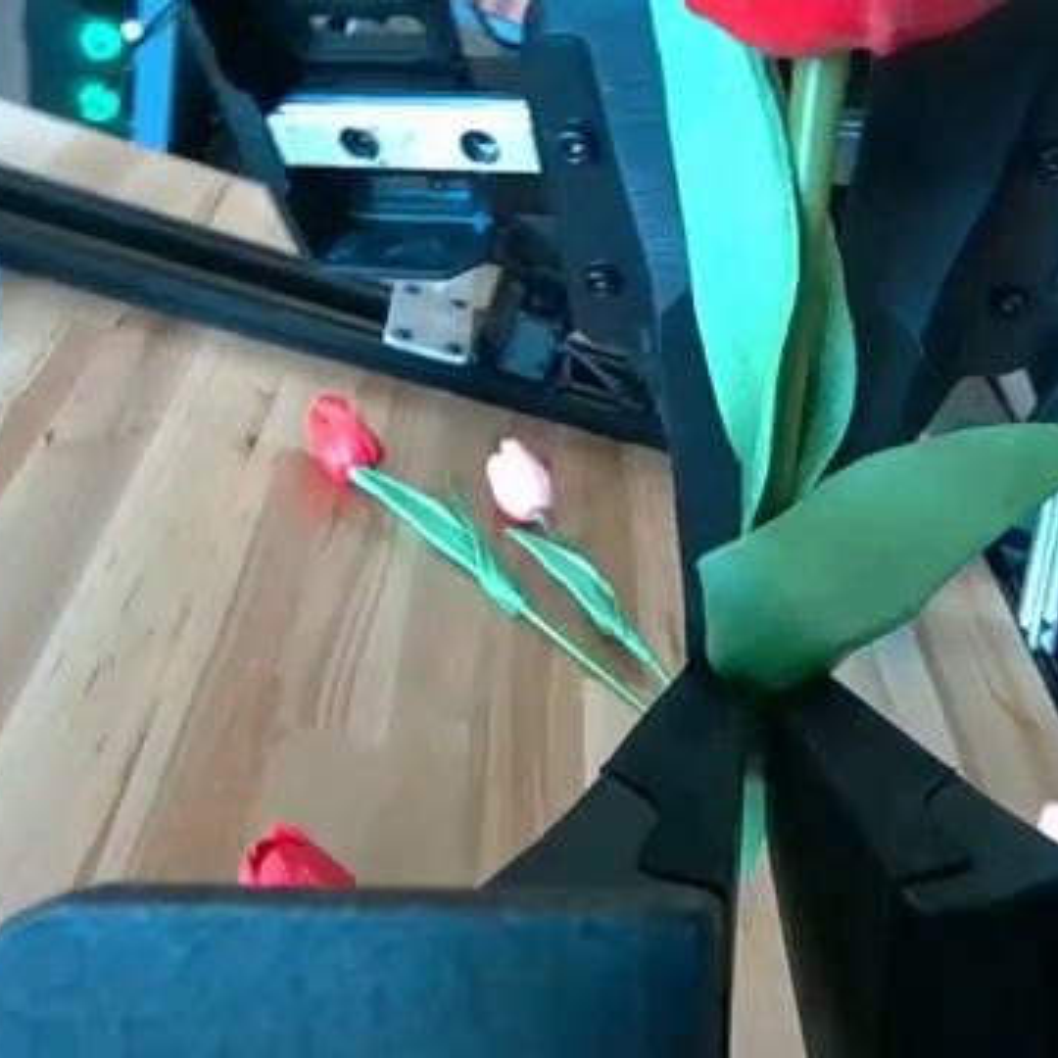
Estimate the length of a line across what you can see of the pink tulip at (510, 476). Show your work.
True size: about 4.2 cm
Edges: (492, 458), (544, 510)
Size in pixels = sqrt((544 - 492)^2 + (510 - 458)^2) = 74 px
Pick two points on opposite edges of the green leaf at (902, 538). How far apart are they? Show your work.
True size: about 1.5 cm
Edges: (855, 464), (933, 588)
Size in pixels = sqrt((933 - 855)^2 + (588 - 464)^2) = 146 px
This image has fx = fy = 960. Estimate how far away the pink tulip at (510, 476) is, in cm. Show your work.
Depth = focal length * true size / size in pixels = 960 * 4.2 / 74 = 54.5 cm
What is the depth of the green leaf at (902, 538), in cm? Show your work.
Depth = focal length * true size / size in pixels = 960 * 1.5 / 146 = 9.9 cm
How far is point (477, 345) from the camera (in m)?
0.59
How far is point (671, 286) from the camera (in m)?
0.11
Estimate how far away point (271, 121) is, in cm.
14.4
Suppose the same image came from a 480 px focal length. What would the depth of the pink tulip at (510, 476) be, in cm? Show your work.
Depth = focal length * true size / size in pixels = 480 * 4.2 / 74 = 27.2 cm
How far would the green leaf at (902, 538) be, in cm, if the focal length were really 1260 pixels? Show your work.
Depth = focal length * true size / size in pixels = 1260 * 1.5 / 146 = 12.9 cm
